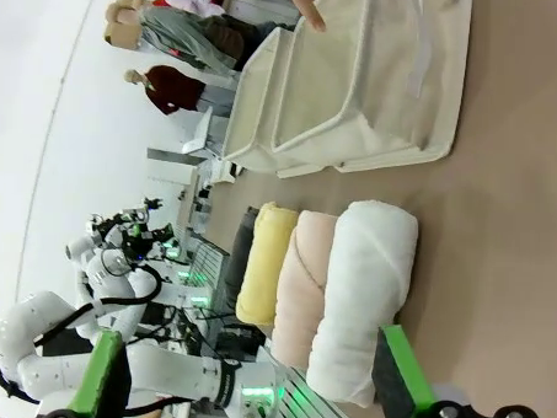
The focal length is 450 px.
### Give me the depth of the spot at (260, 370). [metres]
That's 1.081 metres.

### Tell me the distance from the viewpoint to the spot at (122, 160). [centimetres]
Maybe 471.3 centimetres.

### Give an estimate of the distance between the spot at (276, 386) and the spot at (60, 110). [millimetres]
Around 4390 millimetres.

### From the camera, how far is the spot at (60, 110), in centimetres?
Depth: 440.9 centimetres.

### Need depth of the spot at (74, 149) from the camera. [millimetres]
Looks like 4480 millimetres.

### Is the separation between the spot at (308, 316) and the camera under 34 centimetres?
no

